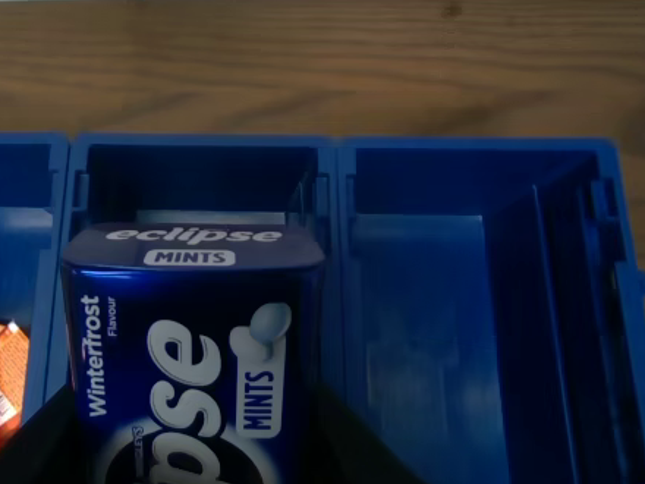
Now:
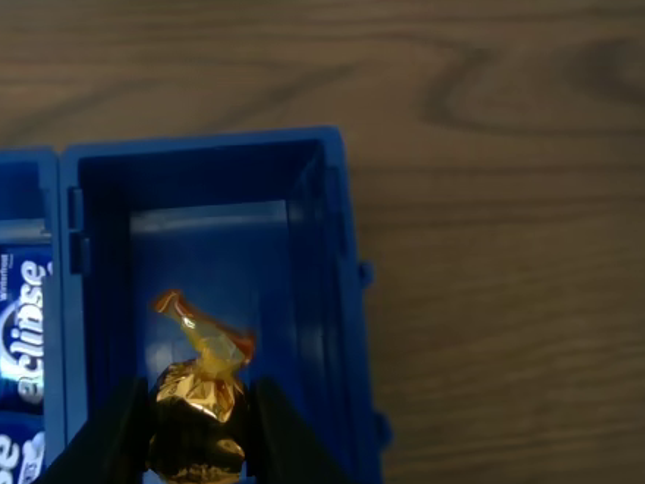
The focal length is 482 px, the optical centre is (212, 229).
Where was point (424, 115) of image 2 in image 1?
[622, 146]
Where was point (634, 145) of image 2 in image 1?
out of view
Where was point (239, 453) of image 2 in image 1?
on the gripper
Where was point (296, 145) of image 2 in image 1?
[564, 155]
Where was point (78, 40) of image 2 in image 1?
[279, 50]
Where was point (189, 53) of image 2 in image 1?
[386, 70]
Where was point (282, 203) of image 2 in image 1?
[479, 219]
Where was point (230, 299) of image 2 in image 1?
[427, 309]
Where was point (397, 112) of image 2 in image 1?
hidden
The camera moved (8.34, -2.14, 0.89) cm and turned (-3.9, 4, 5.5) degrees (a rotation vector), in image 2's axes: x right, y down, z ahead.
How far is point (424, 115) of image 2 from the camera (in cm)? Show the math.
Match in image 1: (622, 146)
Lens distortion: small
Corrected for the turn = (622, 146) rotated by (3.9, -4, -5.5) degrees = (562, 81)
Parallax in x = 562 − 424 = 138 px
Pixels from centre = 562 − 212 = 350 px
Depth = (focal length × move right − pixels from centre × move ahead) ÷ parallax = (482 × 8.34 − 350 × 0.89) ÷ 138 = (4019.88 − 311.5) ÷ 138 = 3708.38 ÷ 138 = 26.9 cm
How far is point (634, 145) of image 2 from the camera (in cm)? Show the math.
Match in image 1: out of view, so can't triangulate
Depth ≈ 26.0 cm
